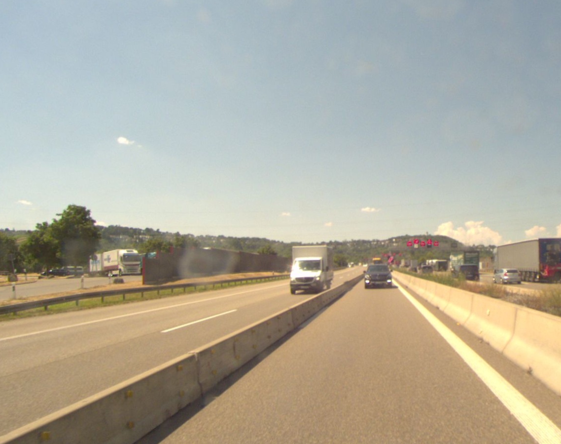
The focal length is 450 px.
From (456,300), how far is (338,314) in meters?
4.72

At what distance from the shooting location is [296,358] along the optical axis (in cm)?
827

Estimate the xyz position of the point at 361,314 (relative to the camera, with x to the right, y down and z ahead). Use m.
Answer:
(2.84, 3.15, 14.78)

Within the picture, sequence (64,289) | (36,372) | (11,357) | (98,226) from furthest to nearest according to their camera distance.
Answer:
(98,226)
(64,289)
(11,357)
(36,372)

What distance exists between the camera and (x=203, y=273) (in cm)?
5732

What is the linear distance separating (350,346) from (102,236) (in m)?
60.2

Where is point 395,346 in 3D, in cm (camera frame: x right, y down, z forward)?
(241, 256, 878)

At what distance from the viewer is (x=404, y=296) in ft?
72.3

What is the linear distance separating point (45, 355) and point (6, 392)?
3.42 metres

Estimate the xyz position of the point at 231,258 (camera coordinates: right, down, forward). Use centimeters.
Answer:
(-614, 550, 6779)

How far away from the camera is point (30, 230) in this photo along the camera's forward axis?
71992mm

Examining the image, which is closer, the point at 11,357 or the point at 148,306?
the point at 11,357

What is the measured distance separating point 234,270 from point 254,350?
61211 mm

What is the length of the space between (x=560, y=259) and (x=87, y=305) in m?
34.7

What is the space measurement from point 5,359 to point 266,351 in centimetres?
554

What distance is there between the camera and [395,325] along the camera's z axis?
11579 millimetres

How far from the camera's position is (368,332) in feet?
35.6

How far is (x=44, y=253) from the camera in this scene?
70396 millimetres

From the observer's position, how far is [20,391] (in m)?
7.42

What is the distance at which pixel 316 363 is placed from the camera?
25.2 feet

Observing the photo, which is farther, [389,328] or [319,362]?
[389,328]

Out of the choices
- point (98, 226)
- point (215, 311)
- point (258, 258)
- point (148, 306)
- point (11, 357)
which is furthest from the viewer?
point (258, 258)

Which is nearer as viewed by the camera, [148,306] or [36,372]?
[36,372]
